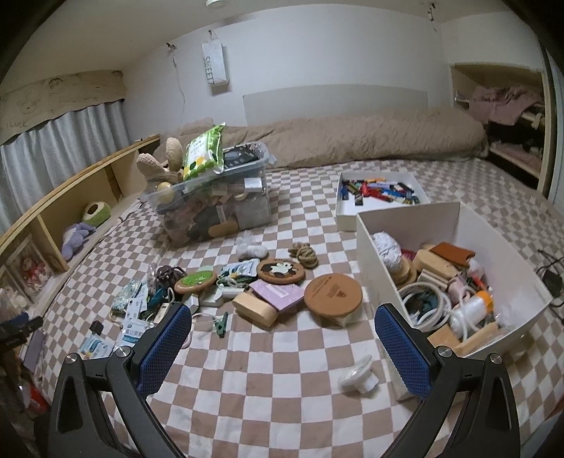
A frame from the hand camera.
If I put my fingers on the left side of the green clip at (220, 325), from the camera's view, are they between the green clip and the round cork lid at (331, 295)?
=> No.
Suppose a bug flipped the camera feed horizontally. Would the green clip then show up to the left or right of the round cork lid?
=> Right.
